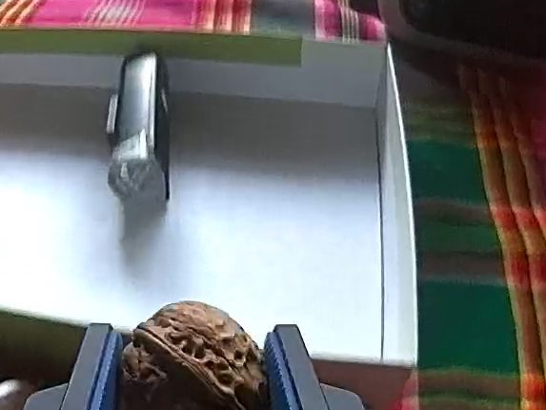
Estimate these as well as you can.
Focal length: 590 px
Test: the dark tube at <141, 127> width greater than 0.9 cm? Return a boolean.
True

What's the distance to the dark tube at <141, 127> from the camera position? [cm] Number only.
21.4

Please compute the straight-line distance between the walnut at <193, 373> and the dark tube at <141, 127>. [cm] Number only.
12.3

